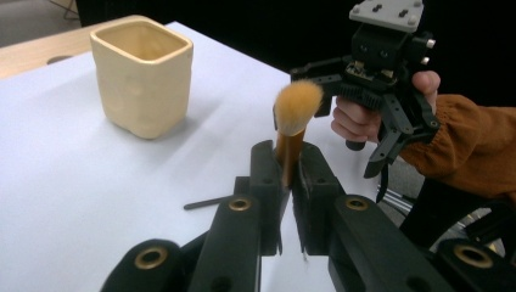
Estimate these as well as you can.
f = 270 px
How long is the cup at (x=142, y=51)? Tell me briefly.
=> About 0.14 metres.
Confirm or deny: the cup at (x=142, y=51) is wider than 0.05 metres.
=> Yes
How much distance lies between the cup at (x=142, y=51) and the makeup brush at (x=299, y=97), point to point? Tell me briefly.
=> About 0.32 metres.
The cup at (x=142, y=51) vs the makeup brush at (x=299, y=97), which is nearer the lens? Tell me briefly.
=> Should be the makeup brush.
